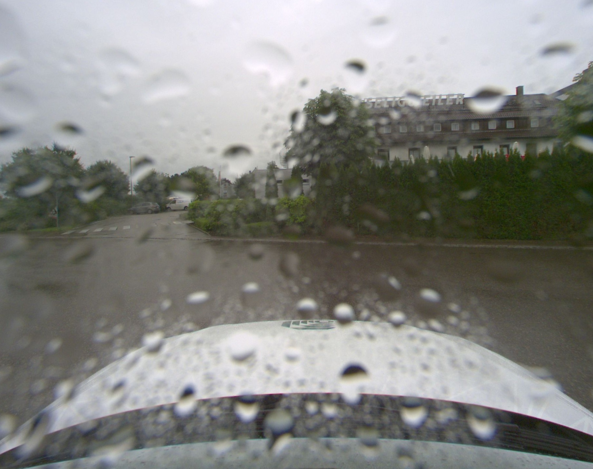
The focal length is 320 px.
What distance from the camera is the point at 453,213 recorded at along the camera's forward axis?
11.0 meters

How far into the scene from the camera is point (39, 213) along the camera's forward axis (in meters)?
25.9

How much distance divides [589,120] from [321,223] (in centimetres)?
1014

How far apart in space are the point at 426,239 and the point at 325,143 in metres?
7.53

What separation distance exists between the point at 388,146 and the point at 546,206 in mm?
23745

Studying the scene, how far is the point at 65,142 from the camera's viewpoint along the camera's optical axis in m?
24.8

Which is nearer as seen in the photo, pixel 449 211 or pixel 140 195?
pixel 449 211

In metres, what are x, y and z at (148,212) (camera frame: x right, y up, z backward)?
(-19.28, 2.90, -41.93)

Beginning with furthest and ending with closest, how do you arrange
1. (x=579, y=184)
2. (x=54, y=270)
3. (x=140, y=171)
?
1. (x=140, y=171)
2. (x=579, y=184)
3. (x=54, y=270)

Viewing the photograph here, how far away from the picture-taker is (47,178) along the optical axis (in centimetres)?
2225

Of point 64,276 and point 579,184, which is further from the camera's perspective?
point 579,184

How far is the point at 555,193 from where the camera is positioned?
9678mm

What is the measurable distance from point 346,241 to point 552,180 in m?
6.88

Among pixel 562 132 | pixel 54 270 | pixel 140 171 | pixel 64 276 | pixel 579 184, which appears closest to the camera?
pixel 64 276

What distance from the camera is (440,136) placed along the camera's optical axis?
31.4 meters

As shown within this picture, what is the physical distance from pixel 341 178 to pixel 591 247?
7.88 meters

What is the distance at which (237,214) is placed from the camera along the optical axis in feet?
48.7

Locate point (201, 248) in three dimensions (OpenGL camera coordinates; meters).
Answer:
(-3.25, -0.45, -11.19)

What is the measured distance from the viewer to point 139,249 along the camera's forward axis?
11.4m

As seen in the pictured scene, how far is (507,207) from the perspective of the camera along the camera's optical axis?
1029 cm

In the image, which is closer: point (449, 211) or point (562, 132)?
point (449, 211)

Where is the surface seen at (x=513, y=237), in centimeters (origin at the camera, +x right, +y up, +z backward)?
(717, -9, -1038)

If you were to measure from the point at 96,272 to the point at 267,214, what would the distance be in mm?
8940
